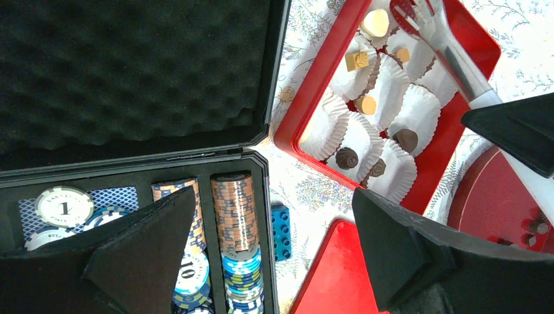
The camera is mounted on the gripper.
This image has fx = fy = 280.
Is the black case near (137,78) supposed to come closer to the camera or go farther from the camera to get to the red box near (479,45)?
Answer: farther
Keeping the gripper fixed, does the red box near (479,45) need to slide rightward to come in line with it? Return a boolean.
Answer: false
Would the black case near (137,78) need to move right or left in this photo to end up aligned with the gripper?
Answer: right
